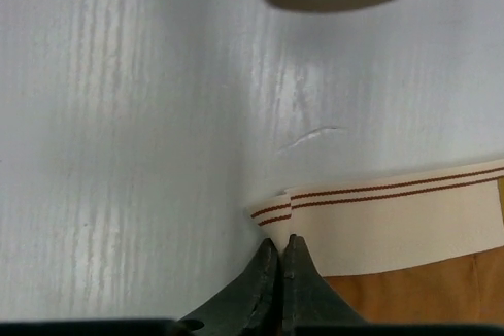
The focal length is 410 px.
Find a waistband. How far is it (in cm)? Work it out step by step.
Pixel: (400, 222)
Edge pixels: (437, 170), (453, 257)
Size in the image = √((453 - 437)² + (257 - 170)²) = 88 px
Physical size ≈ 3.7 cm
Depth = focal length · physical size / size in the image = 410 · 3.7 / 88 = 17.2 cm
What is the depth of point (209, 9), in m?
0.14
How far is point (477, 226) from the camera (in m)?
0.17
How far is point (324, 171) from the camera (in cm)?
15.2
